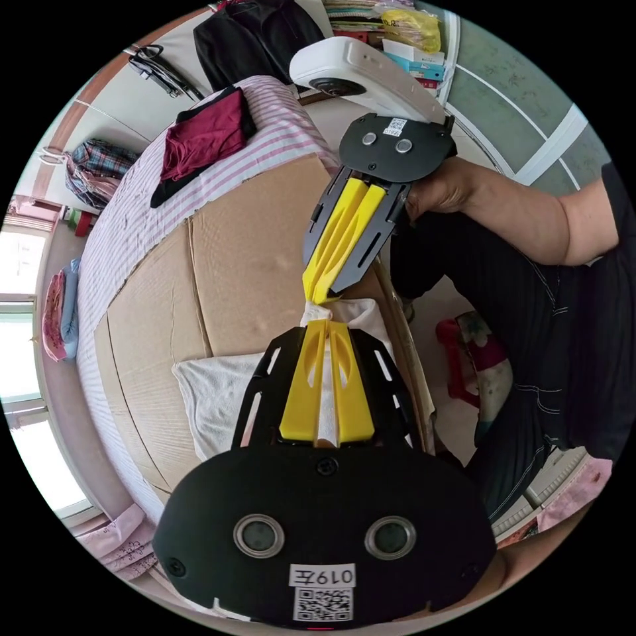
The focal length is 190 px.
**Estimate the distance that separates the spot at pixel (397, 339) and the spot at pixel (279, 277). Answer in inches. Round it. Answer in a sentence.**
A straight line from the spot at pixel (397, 339) to the spot at pixel (279, 277) would be 10 inches long.

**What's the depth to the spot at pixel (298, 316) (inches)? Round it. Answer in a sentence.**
From the lens, the spot at pixel (298, 316) is about 13 inches away.

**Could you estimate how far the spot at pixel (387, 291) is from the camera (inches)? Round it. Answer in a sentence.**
Measured from the camera, the spot at pixel (387, 291) is 12 inches away.

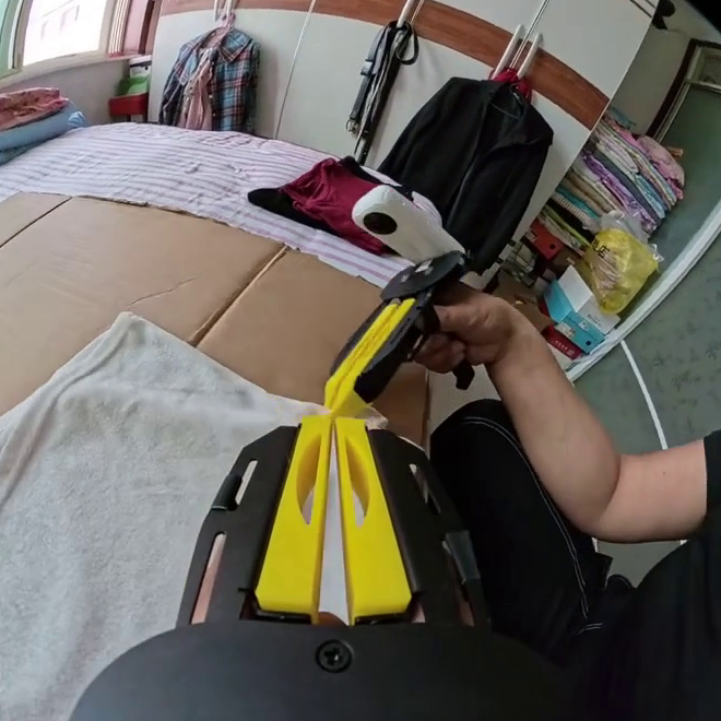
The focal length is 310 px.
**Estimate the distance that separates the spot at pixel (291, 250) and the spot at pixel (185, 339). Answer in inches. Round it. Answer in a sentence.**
A straight line from the spot at pixel (291, 250) to the spot at pixel (185, 339) would be 14 inches long.

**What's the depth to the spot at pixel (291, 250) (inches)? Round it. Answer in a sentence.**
From the lens, the spot at pixel (291, 250) is about 27 inches away.

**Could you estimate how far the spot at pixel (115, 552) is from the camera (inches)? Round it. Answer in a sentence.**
Measured from the camera, the spot at pixel (115, 552) is 8 inches away.

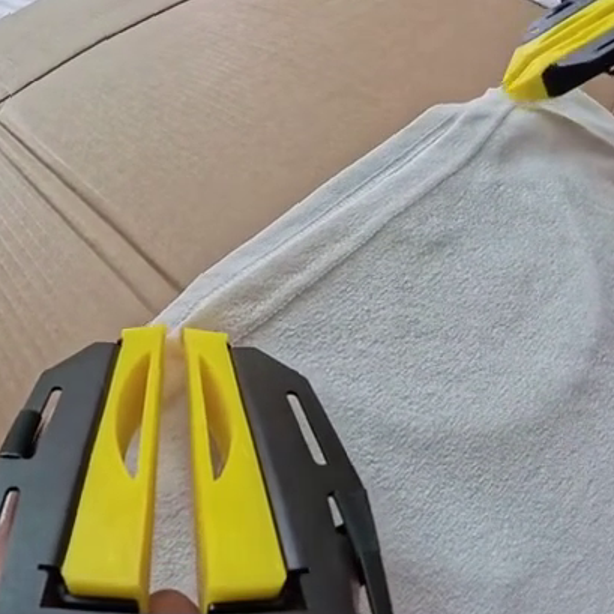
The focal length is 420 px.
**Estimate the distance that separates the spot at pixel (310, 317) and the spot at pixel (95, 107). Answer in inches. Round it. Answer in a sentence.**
A straight line from the spot at pixel (310, 317) to the spot at pixel (95, 107) would be 16 inches long.

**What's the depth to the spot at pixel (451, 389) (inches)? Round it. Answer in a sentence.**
From the lens, the spot at pixel (451, 389) is about 12 inches away.

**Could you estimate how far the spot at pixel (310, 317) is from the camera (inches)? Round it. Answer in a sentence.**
Measured from the camera, the spot at pixel (310, 317) is 12 inches away.

